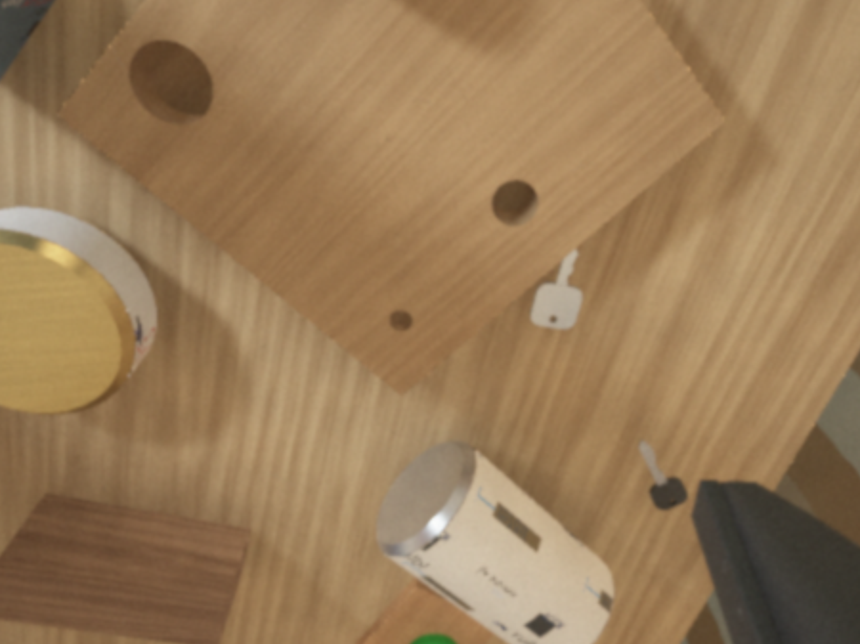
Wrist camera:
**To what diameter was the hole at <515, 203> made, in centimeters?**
1.9

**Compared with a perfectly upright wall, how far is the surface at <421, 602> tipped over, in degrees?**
89

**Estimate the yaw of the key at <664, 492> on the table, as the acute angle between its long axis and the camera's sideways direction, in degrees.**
61

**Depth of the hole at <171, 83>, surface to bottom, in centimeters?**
1.9

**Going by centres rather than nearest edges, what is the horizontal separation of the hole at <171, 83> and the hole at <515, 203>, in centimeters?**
13.4

